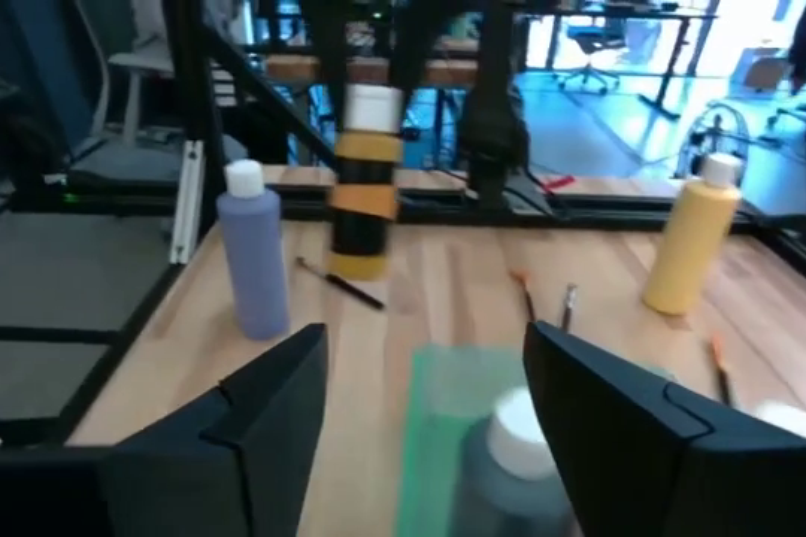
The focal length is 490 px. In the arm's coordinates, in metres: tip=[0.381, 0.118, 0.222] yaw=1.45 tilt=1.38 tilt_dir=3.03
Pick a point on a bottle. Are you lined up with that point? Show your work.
Bottle: pixel (250, 203)
Where the gripper would land if lowered vertically: below the image
Error right in the image ≈ -0.125 m
Error up in the image ≈ 0.270 m
Image right, in the arm's axes = (cos(yaw), sin(yaw)) = (cos(1.45), sin(1.45)) = (0.121, 0.993)
Image up, in the arm's axes = (-sin(yaw), cos(yaw)) = (-0.993, 0.121)
Move = error right × image right + error up × image up = -0.125 × (0.121, 0.993) + 0.270 × (-0.993, 0.121) = (-0.283, -0.091) m
Target = tip + move = (0.381, 0.118) + (-0.283, -0.091) = (0.098, 0.027) m
Distance to move = √((-0.283)² + (-0.091)²) = 0.297 m
Lined up (within 0.02 m)? 0.297 ≥ 0.02, so no
